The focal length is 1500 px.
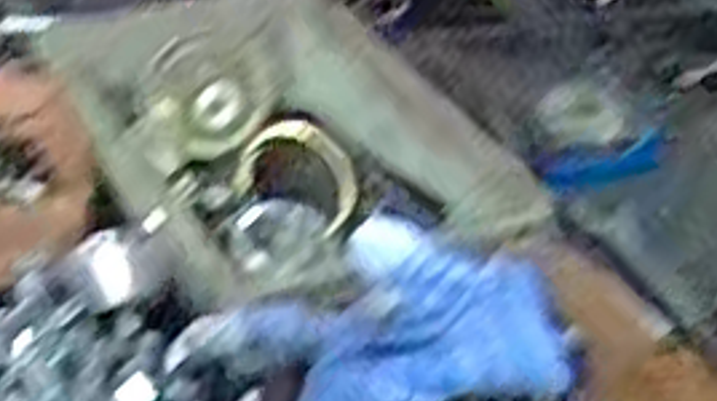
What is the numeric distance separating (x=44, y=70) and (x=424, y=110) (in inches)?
7.95

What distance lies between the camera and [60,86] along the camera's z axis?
771 mm

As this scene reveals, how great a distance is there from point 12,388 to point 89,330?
0.292 ft

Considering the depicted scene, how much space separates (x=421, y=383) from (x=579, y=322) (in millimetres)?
130

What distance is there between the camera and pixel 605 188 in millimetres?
857

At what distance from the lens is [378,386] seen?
620mm

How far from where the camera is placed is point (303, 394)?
2.037 feet

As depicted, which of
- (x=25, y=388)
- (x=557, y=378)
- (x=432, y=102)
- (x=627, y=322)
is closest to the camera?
(x=25, y=388)

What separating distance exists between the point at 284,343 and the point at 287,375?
1.3 cm

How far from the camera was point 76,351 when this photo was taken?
66.2 cm

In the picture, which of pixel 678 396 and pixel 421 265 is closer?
pixel 421 265

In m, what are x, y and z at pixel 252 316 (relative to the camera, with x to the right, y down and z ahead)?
(-0.044, 0.048, 0.625)

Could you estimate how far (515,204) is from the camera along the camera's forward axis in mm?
737

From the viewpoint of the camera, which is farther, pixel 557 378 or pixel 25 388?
pixel 557 378

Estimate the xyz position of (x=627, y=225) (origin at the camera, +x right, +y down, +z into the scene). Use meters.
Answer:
(0.151, 0.014, 0.856)

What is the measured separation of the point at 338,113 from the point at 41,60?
170mm

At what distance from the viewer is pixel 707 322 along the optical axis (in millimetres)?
743

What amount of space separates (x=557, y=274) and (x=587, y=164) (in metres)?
0.142

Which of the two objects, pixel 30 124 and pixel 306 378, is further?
pixel 30 124

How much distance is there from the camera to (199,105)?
84.6cm

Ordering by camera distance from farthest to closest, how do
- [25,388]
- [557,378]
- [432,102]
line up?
1. [432,102]
2. [557,378]
3. [25,388]

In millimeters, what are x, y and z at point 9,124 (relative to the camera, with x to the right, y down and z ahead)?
(-181, -39, 772)

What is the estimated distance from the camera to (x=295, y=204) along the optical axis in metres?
0.709
